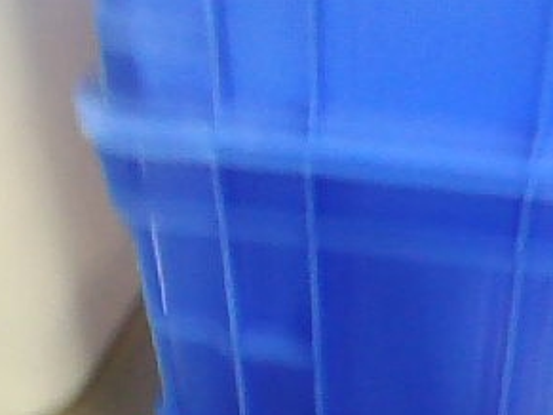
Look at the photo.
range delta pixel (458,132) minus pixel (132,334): -202 mm
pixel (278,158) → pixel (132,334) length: 218 mm
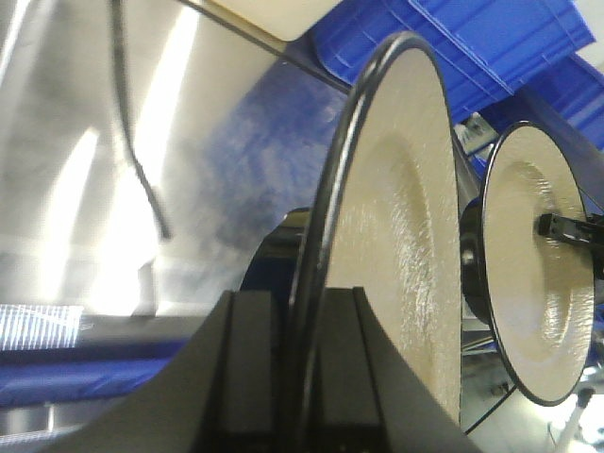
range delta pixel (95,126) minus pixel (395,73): 247 mm
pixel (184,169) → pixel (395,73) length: 323 mm
